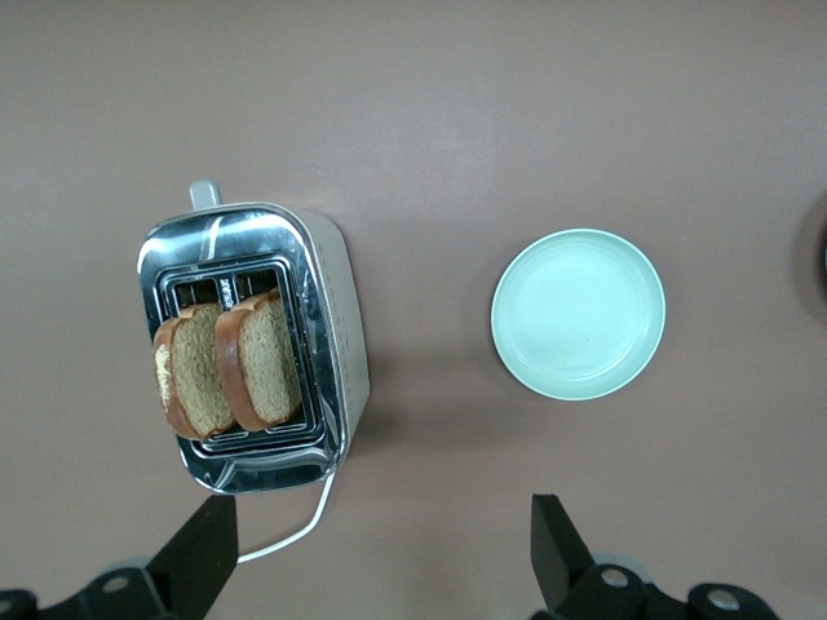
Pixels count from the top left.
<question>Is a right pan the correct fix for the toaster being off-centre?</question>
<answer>no</answer>
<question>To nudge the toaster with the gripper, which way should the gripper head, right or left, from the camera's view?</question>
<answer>left</answer>
